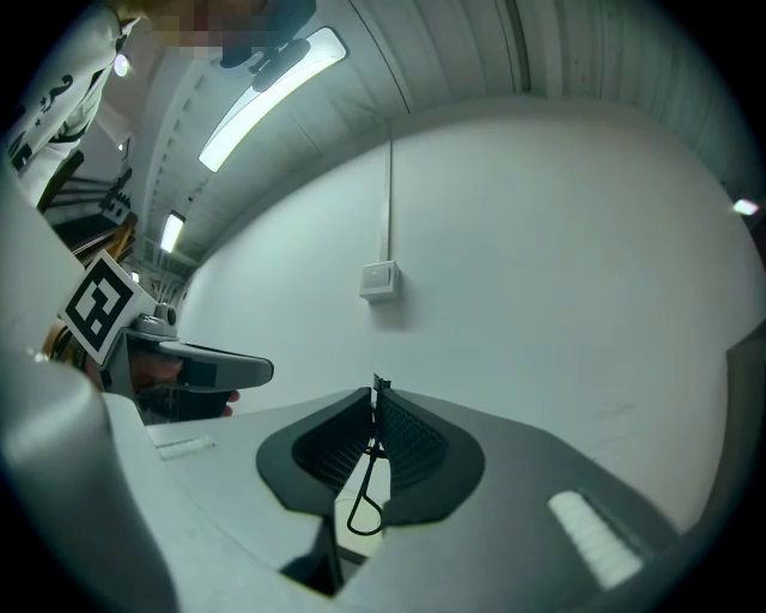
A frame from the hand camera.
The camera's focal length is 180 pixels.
Q: Find the true width of the small white box at (378, 278). (in metres)
A: 0.088 metres, roughly.
